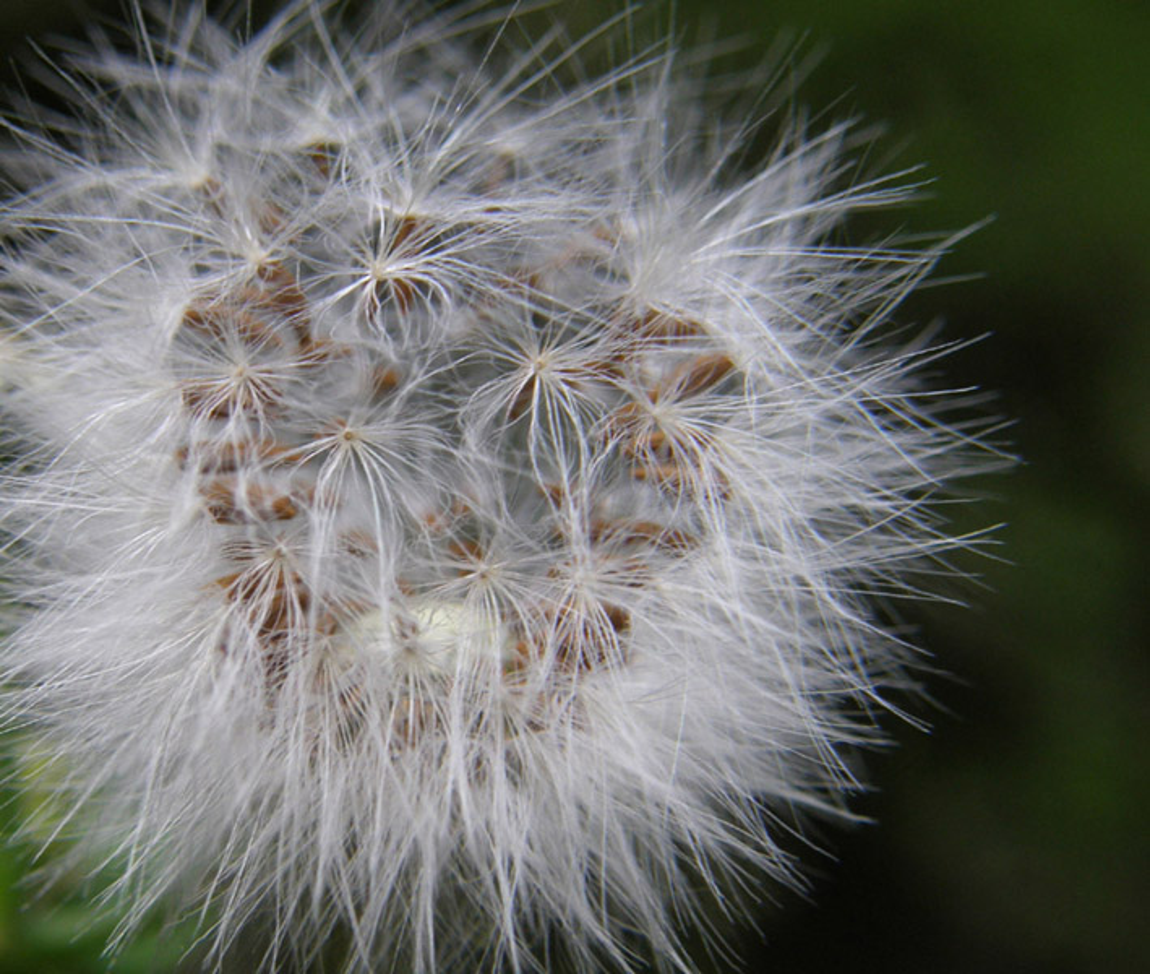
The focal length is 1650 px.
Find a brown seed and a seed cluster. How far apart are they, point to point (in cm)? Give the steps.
Brown seed: at (643, 534), depth ≈ 4.3 cm
Seed cluster: at (440, 450), depth ≈ 4.3 cm
Difference in the image plane ≈ 0.6 cm
Depth difference = 4.3 - 4.3 = 0.0 cm
Straight-line distance = √(difference in the image plane² + depth difference²) = √(0.6² + 0.0²) = 0.6 cm
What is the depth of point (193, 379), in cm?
4.3
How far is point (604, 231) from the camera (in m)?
0.045
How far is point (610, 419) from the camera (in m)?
0.043
